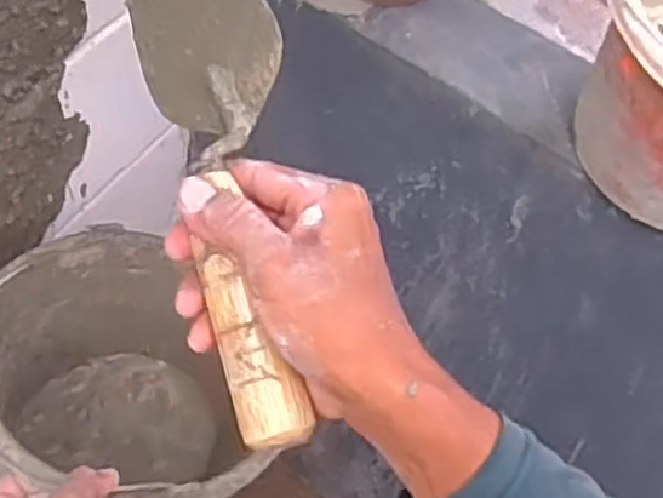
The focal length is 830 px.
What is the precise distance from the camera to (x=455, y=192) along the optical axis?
807mm

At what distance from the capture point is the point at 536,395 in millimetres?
957

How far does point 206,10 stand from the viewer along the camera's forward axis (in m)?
0.427

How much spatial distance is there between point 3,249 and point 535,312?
0.512 m

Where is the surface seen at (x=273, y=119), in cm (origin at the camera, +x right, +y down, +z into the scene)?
(-6.1, -13.4, 84.8)

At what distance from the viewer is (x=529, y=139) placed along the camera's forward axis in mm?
711

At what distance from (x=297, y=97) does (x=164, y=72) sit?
37.2 centimetres

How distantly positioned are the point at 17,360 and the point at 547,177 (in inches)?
18.37

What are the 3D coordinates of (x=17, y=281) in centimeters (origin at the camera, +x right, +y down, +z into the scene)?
(-25.3, 2.7, 64.9)

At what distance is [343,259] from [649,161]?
13.79 inches

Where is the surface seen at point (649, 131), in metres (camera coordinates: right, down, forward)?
(0.215, -0.083, 0.605)

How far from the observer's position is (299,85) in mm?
802

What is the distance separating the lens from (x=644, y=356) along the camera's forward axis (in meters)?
0.826

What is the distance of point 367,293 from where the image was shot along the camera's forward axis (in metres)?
0.358

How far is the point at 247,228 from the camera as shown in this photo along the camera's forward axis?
35.8cm

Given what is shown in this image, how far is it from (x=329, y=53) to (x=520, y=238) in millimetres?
242

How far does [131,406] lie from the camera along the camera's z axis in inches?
29.41
